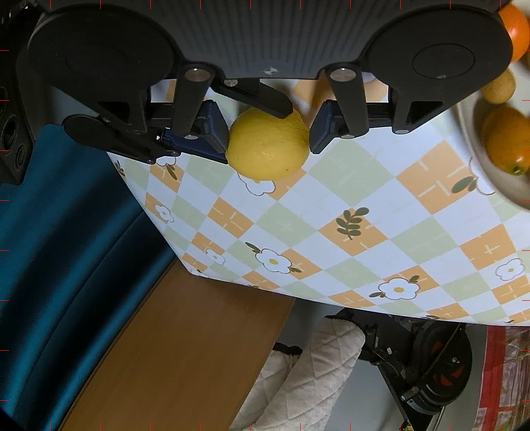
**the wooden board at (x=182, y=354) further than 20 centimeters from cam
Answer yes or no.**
Yes.

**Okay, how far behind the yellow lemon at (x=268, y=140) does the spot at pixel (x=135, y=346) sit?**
28.0 centimeters.

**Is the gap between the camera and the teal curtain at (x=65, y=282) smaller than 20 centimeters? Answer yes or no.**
No.

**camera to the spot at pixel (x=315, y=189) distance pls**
24.0 centimeters.

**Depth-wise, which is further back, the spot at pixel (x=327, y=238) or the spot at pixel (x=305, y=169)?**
The spot at pixel (x=327, y=238).

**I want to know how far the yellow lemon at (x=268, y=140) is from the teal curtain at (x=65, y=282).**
51.2 centimeters.

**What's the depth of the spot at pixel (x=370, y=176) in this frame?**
20.5 centimeters.

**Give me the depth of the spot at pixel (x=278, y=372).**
59.9 centimeters.

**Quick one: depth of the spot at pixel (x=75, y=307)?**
37.5 centimeters.

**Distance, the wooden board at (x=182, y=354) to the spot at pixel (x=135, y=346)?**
11.5 centimeters.

